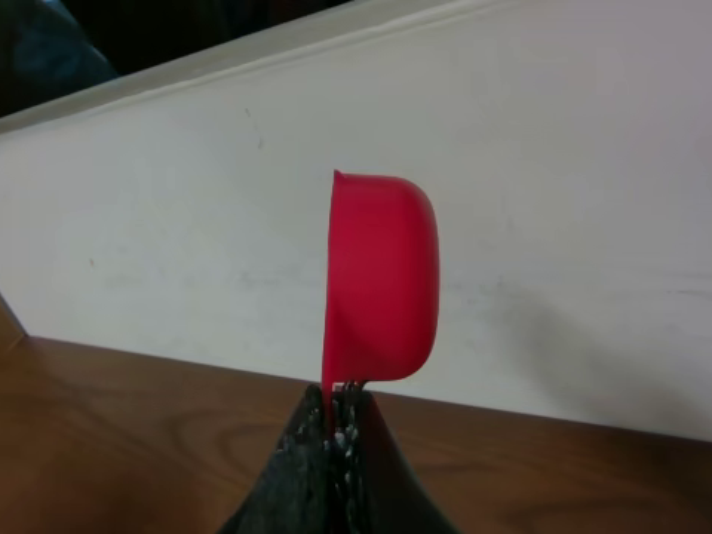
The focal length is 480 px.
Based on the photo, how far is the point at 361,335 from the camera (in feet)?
0.31

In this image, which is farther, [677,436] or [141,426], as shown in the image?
[141,426]

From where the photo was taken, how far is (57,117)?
0.53 m

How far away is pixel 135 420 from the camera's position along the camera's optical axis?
0.60m

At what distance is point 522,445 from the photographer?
1.434ft

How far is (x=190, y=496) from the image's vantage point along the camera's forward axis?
1.567 feet

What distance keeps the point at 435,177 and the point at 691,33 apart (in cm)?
17.1

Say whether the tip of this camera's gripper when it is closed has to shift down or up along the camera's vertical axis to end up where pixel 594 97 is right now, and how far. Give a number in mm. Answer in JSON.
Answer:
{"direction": "up", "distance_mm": 140}

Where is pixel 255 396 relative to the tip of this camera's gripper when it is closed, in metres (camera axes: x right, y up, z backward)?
(-0.118, -0.126, -0.493)

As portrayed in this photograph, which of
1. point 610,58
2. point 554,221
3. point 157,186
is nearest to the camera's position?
point 610,58

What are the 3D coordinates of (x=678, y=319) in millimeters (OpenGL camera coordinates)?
(234, -38, -363)

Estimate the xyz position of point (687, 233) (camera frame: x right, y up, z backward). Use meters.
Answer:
(0.219, 0.022, -0.330)

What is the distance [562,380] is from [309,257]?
0.26 m

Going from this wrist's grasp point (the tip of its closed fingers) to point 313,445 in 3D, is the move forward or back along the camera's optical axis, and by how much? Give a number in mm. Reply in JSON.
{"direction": "back", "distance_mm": 17}

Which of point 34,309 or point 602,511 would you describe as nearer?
point 602,511

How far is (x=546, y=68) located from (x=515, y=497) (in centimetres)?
32.4

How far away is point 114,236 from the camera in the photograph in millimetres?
601

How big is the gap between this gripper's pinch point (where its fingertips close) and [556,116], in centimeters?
29.4

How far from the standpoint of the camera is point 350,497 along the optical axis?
0.06 m

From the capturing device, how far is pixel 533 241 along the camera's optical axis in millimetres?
375

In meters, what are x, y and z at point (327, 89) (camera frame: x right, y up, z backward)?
(-0.023, 0.137, -0.371)

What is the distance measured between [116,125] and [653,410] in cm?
57.1

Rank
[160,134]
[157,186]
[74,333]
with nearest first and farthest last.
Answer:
[160,134] → [157,186] → [74,333]

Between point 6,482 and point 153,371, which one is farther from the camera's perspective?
point 153,371

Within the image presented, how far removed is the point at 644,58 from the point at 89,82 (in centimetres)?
64.0

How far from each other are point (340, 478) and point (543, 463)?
0.41 m

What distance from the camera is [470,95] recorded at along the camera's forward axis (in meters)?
0.33
